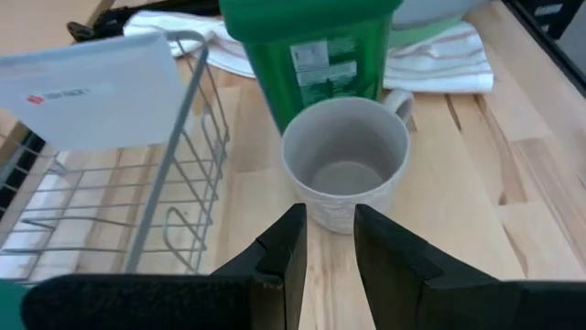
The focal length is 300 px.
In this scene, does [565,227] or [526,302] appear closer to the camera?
[526,302]

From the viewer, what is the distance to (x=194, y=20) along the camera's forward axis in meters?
0.530

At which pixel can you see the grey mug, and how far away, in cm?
(347,170), 32.5 cm

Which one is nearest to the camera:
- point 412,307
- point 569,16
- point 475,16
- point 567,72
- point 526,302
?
point 526,302

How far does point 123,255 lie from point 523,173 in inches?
16.83

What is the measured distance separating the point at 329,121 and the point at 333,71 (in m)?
0.050

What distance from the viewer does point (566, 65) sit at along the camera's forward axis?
1.183 ft

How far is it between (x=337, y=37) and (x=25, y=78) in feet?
0.930

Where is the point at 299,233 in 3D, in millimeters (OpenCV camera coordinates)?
(1, 18, 82)

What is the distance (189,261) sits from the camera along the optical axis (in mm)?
304

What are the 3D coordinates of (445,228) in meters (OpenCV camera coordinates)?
(0.142, 0.057, 0.278)

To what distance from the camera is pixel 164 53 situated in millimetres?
282

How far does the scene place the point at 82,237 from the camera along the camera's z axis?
1.124 feet

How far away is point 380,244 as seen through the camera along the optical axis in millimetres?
76

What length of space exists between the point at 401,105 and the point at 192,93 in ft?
0.596

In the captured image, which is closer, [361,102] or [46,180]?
[361,102]

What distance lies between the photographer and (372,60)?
25.1cm

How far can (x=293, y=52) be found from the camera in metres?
0.224
